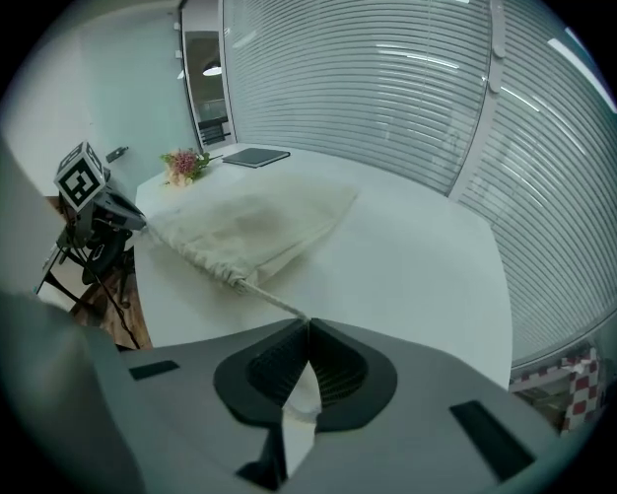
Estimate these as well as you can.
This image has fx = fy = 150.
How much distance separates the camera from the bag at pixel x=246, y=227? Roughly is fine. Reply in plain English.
Around 198 millimetres.
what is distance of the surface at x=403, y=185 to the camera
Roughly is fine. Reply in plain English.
About 337 millimetres.
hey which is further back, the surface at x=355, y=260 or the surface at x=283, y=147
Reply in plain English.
The surface at x=283, y=147 is further away.
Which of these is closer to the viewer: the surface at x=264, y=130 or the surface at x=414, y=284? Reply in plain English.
The surface at x=414, y=284.
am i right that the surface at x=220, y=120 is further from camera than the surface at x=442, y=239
Yes.
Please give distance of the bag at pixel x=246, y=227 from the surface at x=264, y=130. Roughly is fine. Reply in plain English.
approx 685 millimetres
